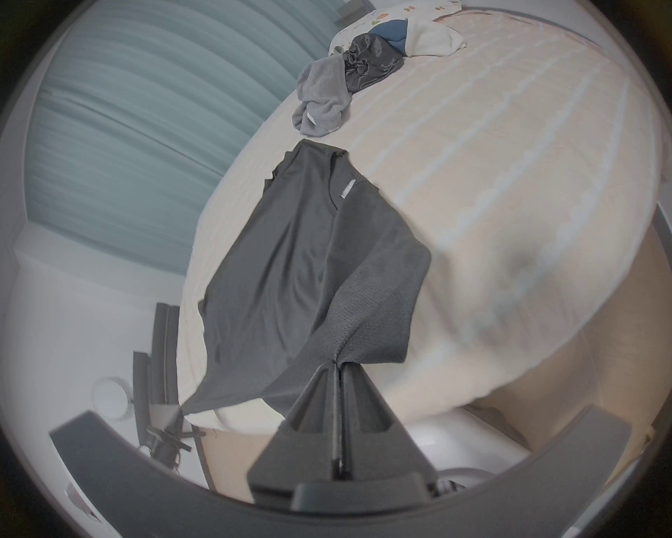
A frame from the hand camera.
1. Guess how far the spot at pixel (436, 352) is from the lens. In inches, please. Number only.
5.3
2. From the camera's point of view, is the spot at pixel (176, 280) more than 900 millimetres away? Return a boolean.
true
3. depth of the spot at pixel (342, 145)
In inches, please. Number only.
11.5
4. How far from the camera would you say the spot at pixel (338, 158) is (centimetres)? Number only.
28.3
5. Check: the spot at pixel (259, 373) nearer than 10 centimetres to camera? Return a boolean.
false
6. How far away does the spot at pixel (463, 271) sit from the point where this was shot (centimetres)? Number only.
13.7
